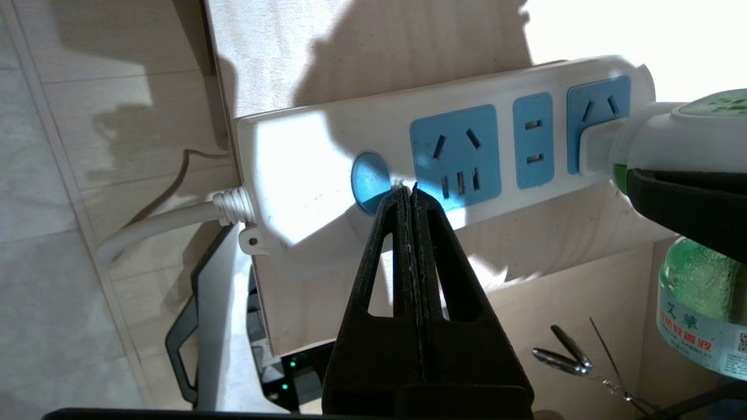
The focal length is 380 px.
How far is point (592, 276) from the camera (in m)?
1.409
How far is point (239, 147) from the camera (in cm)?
12.4
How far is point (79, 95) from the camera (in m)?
0.728
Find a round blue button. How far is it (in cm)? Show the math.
Location: (371, 180)
Opposite edges: (351, 188), (390, 178)
Apparent size = sqrt((390 - 351)^2 + (188 - 178)^2) = 40 px
Actual size ≈ 1.4 cm
Depth = focal length * actual size / apparent size = 380 * 1.4 / 40 = 13.3 cm
